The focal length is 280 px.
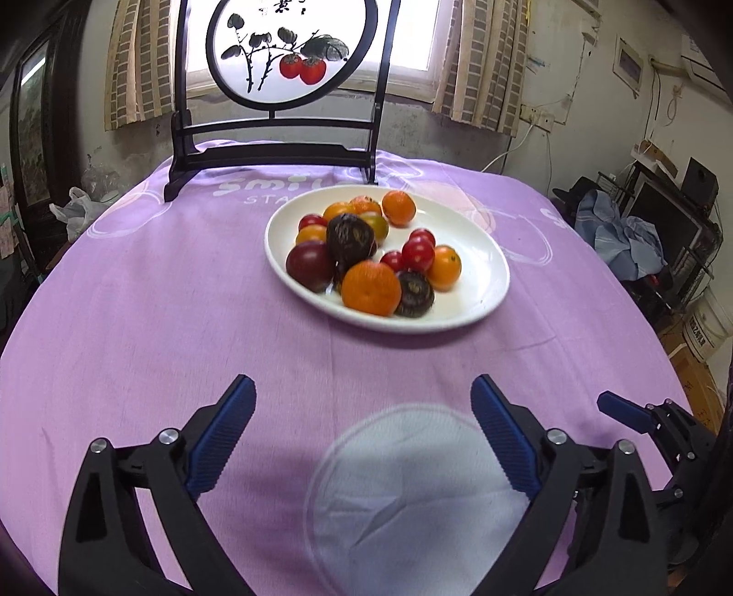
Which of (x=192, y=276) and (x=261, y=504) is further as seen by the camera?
(x=192, y=276)

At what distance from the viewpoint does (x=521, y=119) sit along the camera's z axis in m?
0.857

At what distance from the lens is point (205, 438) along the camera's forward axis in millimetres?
69

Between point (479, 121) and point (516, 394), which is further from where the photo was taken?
point (479, 121)

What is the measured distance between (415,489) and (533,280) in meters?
0.288

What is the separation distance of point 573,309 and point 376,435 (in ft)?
0.955

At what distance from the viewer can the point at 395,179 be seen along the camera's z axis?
1.538 feet

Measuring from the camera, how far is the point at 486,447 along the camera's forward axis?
0.166 metres

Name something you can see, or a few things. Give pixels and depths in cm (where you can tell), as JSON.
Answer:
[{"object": "painted round screen", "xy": [293, 51]}, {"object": "pale printed circle", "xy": [412, 500], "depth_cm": 13.8}, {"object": "purple-clothed counter", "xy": [151, 298], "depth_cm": 21.6}, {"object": "orange mandarin", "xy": [371, 288], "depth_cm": 19.5}]

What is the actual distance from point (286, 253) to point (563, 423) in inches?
11.84

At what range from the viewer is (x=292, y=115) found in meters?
0.860

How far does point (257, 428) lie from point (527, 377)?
8.65 inches

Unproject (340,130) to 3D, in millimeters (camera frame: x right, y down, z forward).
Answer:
(-82, -648, 924)

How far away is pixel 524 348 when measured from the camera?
235mm

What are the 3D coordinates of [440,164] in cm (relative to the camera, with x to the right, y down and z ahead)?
(16.9, -29.6, 53.9)

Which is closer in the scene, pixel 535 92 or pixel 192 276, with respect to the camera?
pixel 192 276

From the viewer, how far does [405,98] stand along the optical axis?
2.752 feet

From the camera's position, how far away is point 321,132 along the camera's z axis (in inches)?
36.26
